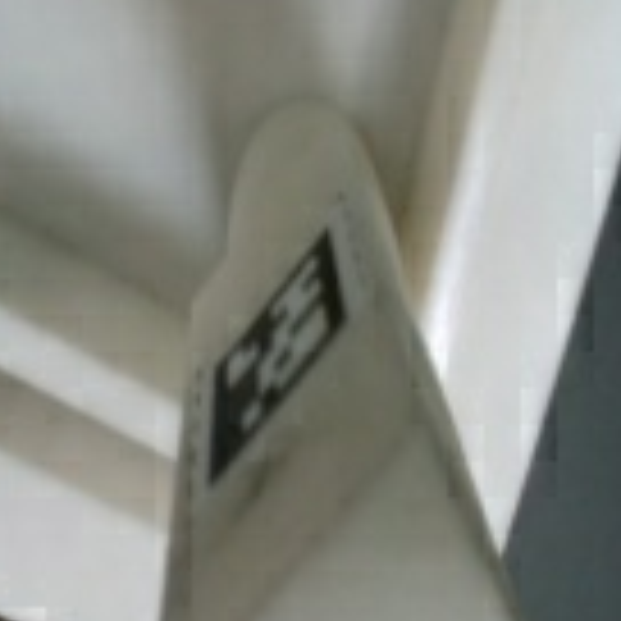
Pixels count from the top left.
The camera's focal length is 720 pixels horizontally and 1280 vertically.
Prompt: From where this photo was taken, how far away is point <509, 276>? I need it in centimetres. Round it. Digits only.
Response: 14

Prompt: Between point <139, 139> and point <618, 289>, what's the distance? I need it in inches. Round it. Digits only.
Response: 4

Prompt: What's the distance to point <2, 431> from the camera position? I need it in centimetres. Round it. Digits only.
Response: 13

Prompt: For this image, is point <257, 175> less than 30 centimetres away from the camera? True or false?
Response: True.

